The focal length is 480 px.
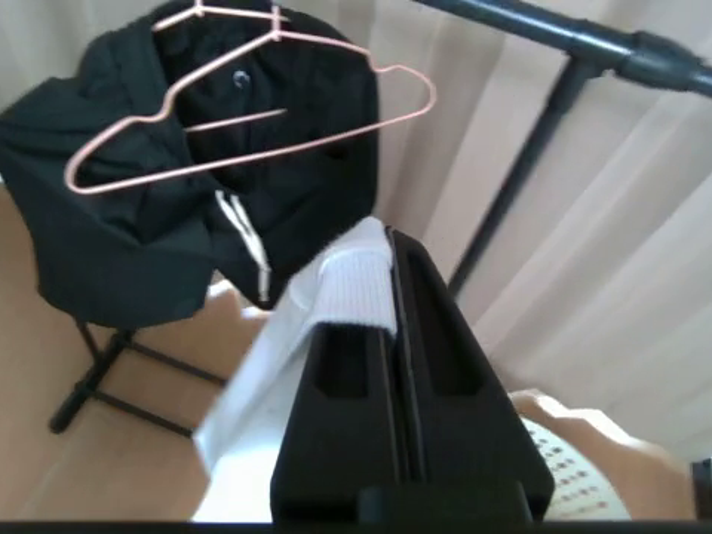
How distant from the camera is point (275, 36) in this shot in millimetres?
480

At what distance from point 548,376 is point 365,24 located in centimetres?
109.5

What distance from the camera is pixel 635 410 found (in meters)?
1.405

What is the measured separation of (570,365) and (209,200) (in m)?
1.138

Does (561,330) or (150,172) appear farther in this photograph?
(561,330)

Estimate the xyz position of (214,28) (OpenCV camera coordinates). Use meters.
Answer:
(-0.148, -0.249, 0.499)

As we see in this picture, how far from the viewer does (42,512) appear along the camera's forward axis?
1106mm

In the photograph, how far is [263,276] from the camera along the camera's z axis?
0.728 metres

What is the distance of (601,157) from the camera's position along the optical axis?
883 mm

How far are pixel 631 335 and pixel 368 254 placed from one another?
125.6 centimetres

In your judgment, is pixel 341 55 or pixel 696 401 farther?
pixel 696 401

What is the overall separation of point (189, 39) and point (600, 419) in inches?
61.06

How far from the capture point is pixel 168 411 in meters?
1.317

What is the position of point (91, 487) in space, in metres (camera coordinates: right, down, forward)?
(-0.661, 0.550, 1.175)

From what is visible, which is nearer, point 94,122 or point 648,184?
point 94,122

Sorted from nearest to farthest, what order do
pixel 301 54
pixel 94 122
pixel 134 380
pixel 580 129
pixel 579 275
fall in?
1. pixel 94 122
2. pixel 301 54
3. pixel 580 129
4. pixel 579 275
5. pixel 134 380

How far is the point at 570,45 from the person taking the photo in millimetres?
376

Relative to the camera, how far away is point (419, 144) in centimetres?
101.0

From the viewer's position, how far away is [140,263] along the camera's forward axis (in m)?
0.623

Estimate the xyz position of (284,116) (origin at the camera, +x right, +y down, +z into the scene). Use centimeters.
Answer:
(-9.1, -18.9, 60.6)

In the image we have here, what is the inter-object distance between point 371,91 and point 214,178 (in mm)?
243

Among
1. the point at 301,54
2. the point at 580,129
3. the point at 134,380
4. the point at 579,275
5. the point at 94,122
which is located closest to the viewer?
the point at 94,122

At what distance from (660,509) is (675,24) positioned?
4.394ft
